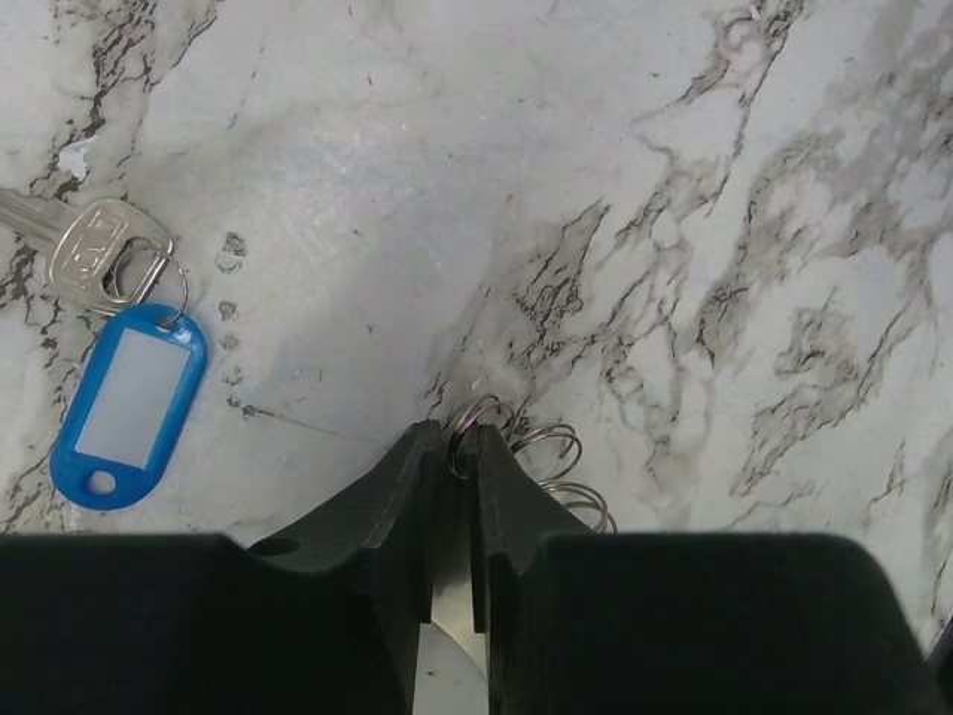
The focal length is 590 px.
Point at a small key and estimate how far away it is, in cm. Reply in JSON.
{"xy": [81, 242], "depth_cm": 12.6}
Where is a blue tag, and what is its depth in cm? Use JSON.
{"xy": [137, 391], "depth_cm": 13.1}
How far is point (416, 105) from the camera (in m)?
0.148
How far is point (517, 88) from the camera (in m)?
0.156
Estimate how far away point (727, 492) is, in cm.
18.5
